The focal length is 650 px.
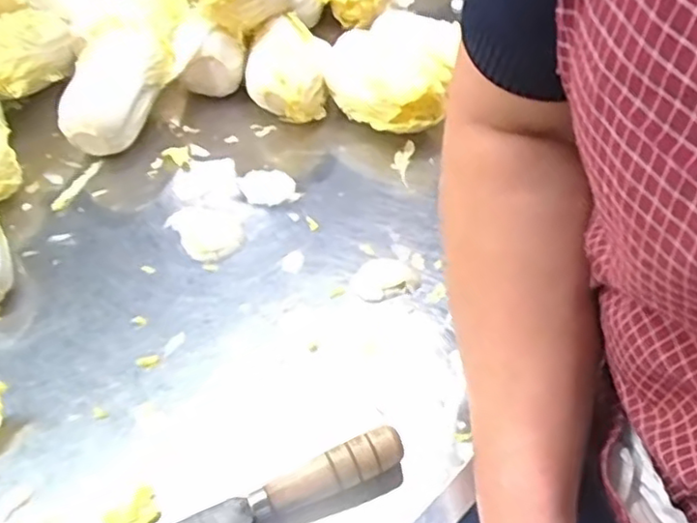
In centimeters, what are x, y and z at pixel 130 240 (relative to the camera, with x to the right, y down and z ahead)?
(-17.7, -1.7, 54.5)

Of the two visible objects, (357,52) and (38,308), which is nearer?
(38,308)

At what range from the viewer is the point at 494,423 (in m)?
0.322

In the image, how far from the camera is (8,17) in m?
0.615

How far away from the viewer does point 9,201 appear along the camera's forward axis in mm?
559

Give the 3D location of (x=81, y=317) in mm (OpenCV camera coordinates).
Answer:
(-196, 42, 491)

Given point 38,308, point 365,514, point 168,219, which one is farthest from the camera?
point 168,219

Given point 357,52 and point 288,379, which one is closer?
point 288,379

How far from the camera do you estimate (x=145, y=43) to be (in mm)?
663

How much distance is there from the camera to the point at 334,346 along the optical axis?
471 millimetres

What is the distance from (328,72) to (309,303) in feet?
0.837

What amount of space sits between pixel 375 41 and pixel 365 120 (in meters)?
0.086

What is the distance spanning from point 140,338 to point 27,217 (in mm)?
179

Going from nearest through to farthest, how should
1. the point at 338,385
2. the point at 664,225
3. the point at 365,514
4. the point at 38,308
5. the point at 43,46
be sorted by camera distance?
the point at 664,225
the point at 365,514
the point at 338,385
the point at 38,308
the point at 43,46

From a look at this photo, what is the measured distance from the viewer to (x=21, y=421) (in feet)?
1.413

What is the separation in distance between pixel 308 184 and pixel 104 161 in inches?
7.27

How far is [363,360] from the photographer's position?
0.461 m

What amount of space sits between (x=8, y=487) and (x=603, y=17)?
0.401 m

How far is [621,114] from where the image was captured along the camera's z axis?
0.198 metres

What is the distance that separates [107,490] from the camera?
1.290 ft

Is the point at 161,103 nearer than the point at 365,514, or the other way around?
the point at 365,514

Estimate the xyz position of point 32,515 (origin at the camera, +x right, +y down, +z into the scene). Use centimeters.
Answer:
(-18.3, 14.8, 38.1)

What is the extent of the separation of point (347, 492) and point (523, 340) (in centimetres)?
14.4
